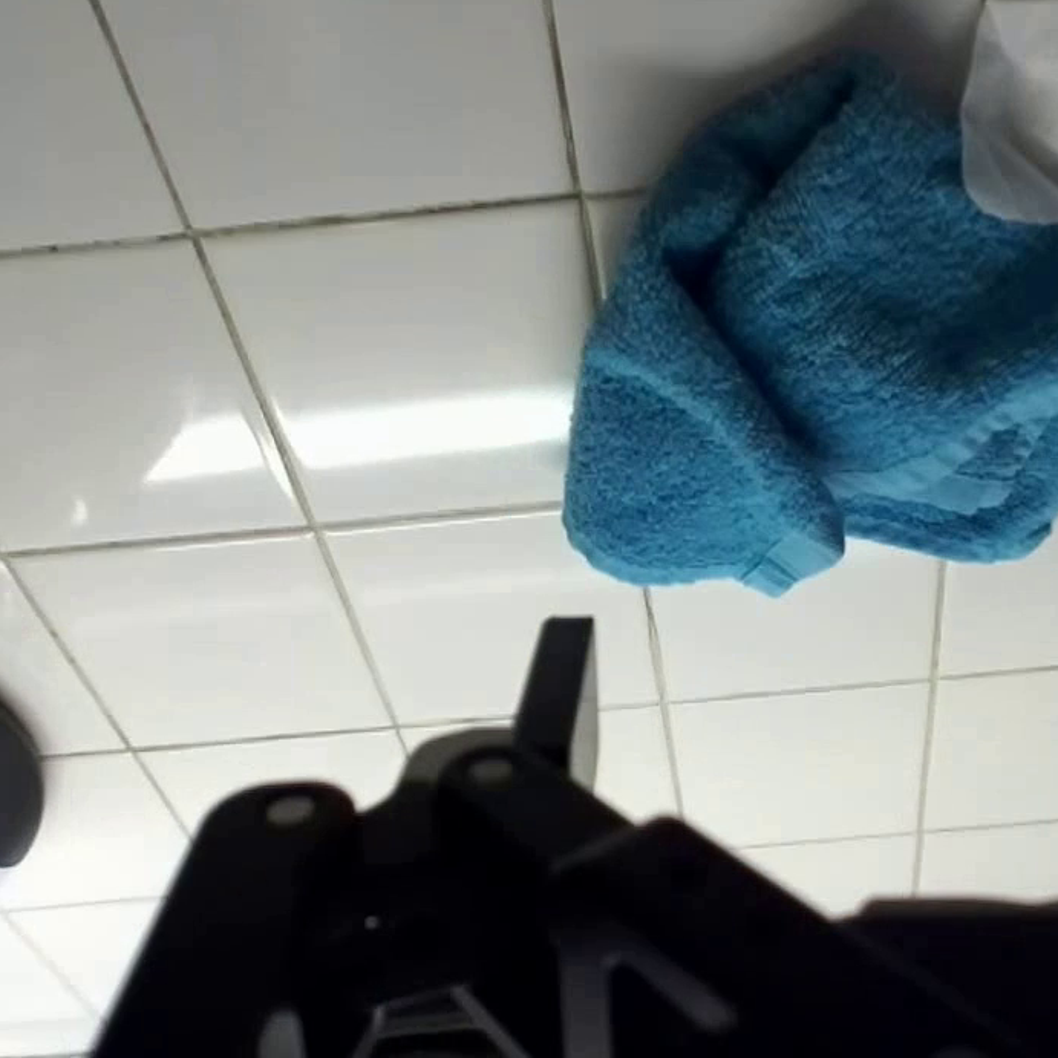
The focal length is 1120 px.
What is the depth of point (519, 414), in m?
0.368
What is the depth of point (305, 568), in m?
0.411
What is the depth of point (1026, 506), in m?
0.356
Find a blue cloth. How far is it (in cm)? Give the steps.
Position in the image: (882, 325)
Edges: (664, 585), (980, 205)
Apparent size = √((980 - 664)² + (585 - 205)²) = 494 px
Physical size ≈ 14.9 cm
Depth = focal length · physical size / apparent size = 1120 · 14.9 / 494 = 33.8 cm
